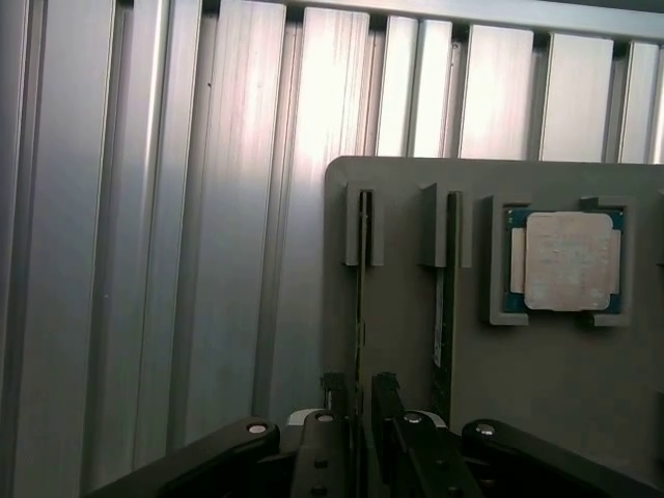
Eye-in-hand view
Operator: Can you tell how far pixel 60,83 is from the camera, in centimetres? Reply in plain English.
Robot: 19.0 centimetres or so.
Operator: how about pixel 370,59, is it farther than 49 centimetres from the camera
Reply YES or NO.
Robot: NO
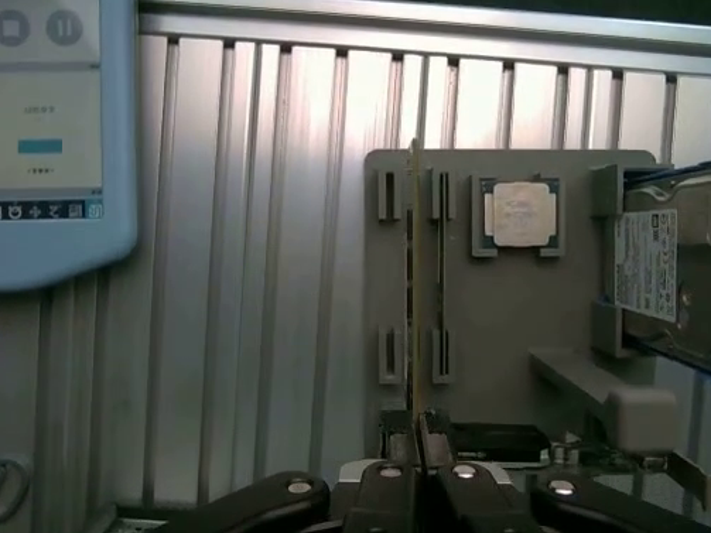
Operator: Can you tell how far pixel 625,523 is from the camera, in centimetres? Reply in plain English.
Robot: 8.7 centimetres or so.
Operator: how about pixel 576,314, is it farther than 20 centimetres from the camera
Reply YES or NO.
Robot: YES
